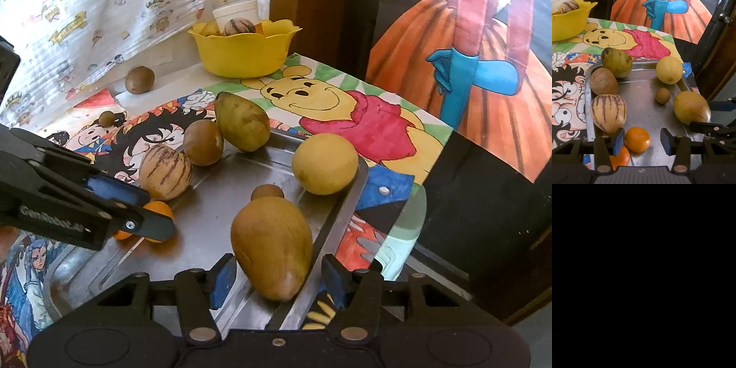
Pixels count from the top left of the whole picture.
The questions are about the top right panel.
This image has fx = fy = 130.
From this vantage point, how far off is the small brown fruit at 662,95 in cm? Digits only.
22.2
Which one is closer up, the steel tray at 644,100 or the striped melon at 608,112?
striped melon
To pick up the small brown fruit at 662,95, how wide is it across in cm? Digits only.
2.7
